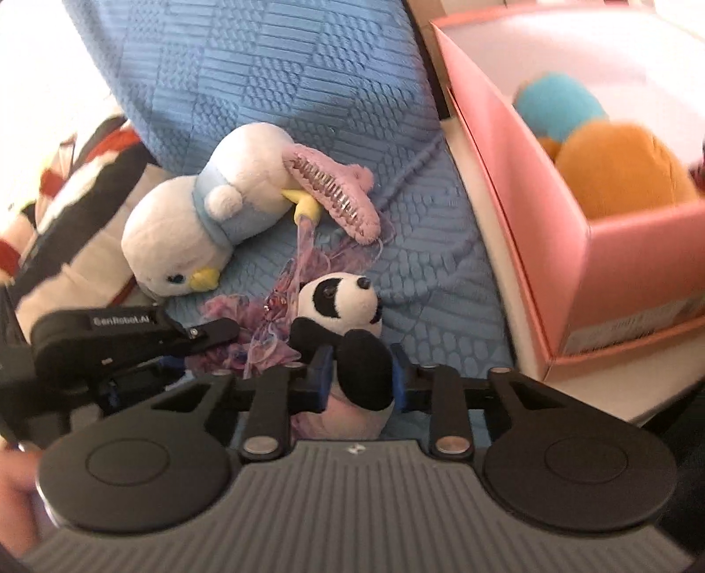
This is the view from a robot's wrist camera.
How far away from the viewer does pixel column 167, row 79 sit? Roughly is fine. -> Somewhere near 29 cm.
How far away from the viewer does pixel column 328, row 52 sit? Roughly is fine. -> Somewhere near 27 cm.
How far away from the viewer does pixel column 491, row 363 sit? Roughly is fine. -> Somewhere near 18 cm.
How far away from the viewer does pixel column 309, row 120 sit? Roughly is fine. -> Somewhere near 33 cm.
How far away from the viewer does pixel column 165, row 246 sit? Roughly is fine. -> Somewhere near 27 cm.
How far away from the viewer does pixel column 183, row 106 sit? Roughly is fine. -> Somewhere near 32 cm.
